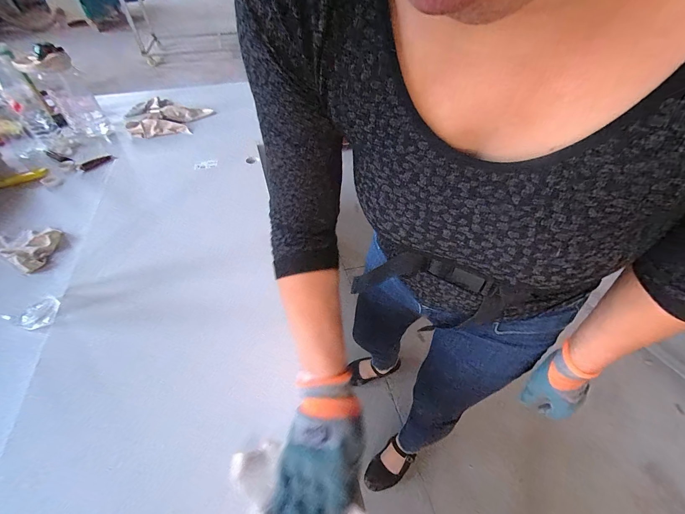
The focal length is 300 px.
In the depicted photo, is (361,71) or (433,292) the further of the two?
(433,292)

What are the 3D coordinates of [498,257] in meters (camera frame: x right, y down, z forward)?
(0.127, 0.000, 0.242)

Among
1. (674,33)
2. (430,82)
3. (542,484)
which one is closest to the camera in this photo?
(674,33)

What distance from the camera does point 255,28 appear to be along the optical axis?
8.00 inches

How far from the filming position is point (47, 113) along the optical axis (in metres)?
0.88

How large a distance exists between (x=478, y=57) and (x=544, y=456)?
4.898 feet

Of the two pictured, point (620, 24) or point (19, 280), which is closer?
point (620, 24)

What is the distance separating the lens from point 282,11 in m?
0.19

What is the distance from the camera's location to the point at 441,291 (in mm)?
404

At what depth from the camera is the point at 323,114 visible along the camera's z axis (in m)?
0.24

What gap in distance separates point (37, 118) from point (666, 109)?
1256mm

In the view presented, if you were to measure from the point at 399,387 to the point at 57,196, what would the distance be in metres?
1.25

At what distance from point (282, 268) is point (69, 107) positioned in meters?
1.01

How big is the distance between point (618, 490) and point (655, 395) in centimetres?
45.0

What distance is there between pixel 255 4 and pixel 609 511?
5.635 feet

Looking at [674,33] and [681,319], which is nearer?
[674,33]

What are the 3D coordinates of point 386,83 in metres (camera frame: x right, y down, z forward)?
(0.030, -0.117, 0.200)

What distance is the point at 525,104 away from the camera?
175 millimetres

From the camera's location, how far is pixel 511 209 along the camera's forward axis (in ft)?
0.70

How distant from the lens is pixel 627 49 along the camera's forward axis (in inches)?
5.47

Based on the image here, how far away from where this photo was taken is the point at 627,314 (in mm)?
347

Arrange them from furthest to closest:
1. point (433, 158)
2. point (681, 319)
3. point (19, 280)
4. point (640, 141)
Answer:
point (19, 280), point (681, 319), point (433, 158), point (640, 141)

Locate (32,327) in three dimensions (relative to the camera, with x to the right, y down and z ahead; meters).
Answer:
(-0.520, 0.118, 0.498)
